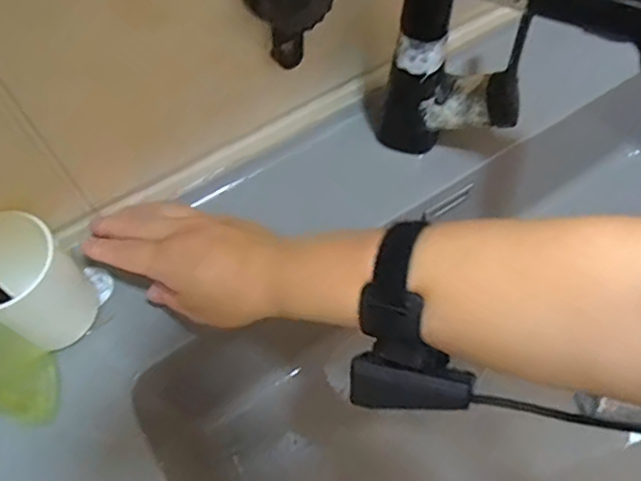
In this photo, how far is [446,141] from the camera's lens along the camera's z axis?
51.3 cm

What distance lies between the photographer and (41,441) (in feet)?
1.385

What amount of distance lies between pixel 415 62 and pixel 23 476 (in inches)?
15.28

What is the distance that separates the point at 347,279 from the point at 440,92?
0.203 meters

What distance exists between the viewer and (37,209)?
1.352 ft

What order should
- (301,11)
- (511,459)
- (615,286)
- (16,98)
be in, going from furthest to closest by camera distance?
(511,459) > (301,11) > (16,98) > (615,286)

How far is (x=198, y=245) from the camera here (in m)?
0.385

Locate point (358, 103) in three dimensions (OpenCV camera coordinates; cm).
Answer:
(3.3, -12.2, 52.7)

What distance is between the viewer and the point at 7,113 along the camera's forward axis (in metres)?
0.343

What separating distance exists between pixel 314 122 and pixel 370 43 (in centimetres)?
8.2

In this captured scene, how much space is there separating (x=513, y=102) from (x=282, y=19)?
0.196 metres

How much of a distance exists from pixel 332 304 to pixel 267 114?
0.675 feet

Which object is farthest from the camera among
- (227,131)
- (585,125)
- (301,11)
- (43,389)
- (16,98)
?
(585,125)

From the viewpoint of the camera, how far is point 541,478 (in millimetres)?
519

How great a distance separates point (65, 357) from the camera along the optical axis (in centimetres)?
45.4

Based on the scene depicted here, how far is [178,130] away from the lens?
44.1 centimetres

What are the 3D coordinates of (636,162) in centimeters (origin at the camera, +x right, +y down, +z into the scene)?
(35.0, -8.7, 64.5)

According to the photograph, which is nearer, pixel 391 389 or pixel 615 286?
pixel 615 286

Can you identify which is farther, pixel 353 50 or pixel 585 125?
pixel 585 125

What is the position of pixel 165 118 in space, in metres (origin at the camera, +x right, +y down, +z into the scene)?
(-0.108, -0.086, 0.423)

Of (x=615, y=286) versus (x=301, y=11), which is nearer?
(x=615, y=286)

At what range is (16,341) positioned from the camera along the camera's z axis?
37.7 cm

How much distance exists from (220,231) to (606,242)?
23.4 cm
